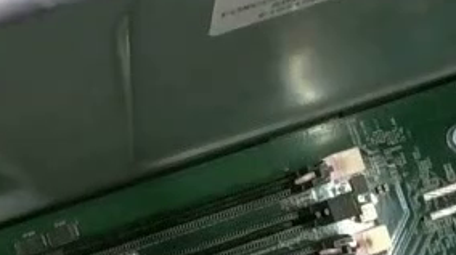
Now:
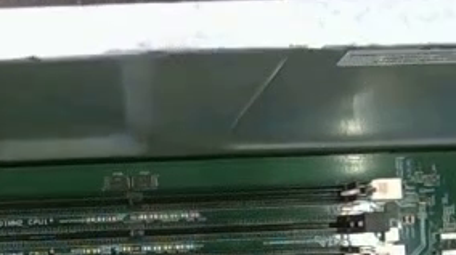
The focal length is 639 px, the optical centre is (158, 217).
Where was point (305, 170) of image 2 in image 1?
[245, 167]
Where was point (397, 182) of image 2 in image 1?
[354, 151]
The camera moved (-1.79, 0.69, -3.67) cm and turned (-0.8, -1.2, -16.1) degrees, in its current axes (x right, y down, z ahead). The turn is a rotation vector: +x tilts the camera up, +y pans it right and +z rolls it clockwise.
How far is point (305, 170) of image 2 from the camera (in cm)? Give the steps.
In image 1: (245, 167)
Lens distortion: small
With the camera's turn undone = (245, 167) rotated by (0.8, 1.2, 16.1) degrees = (270, 186)
Shift in x = 270 - 305 = -35 px
Pixels from centre = 270 - 158 = 112 px
Depth = (focal length · move right - pixels from centre · move ahead) / shift = (639 · (-1.79) - 112 · (-3.67)) / (-35) = (-1143.81 - (-411.04)) / (-35) = -732.77 / (-35) = 20.9 cm
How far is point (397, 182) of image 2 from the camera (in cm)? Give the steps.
In image 1: (354, 151)
Lens distortion: small
With the camera's turn undone = (354, 151) rotated by (0.8, 1.2, 16.1) degrees = (381, 201)
Shift in y = 201 - 182 = 19 px
Pixels from centre = 201 - 217 = -16 px
Depth = (focal length · move down - pixels from centre · move ahead) / shift = (639 · 0.69 - (-16) · (-3.67)) / 19 = (440.91 - 58.72) / 19 = 382.19 / 19 = 20.1 cm
